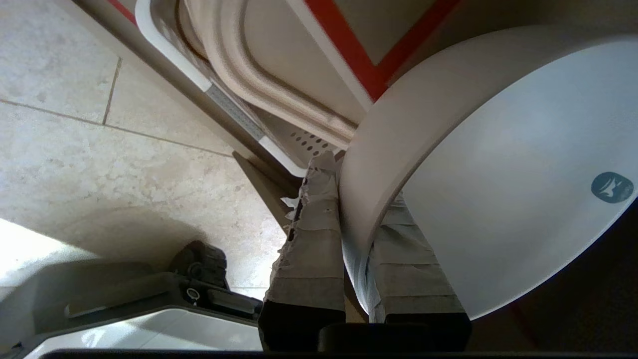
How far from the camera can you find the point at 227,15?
0.630 feet

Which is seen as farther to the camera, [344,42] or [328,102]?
[328,102]

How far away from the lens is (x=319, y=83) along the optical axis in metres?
0.228

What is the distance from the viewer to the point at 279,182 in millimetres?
554

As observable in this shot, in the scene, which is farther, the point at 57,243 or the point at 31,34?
the point at 57,243

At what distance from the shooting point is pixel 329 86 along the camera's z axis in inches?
9.09

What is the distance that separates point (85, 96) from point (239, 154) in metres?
0.246

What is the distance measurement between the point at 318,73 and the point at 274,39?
37mm

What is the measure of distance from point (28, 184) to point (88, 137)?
115mm

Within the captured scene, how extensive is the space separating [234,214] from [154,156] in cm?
21.0

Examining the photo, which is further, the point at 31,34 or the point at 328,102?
the point at 31,34

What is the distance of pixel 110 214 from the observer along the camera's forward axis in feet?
1.930

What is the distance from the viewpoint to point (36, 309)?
430 millimetres

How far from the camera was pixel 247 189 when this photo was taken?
2.324ft

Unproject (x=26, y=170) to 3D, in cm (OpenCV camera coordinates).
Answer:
(-45.4, -2.0, 49.9)

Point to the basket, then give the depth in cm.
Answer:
(169, 54), 28.3 cm

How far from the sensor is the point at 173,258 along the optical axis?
0.686 metres

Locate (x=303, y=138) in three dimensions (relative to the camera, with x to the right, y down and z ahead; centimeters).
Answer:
(-2.2, -6.3, 45.5)
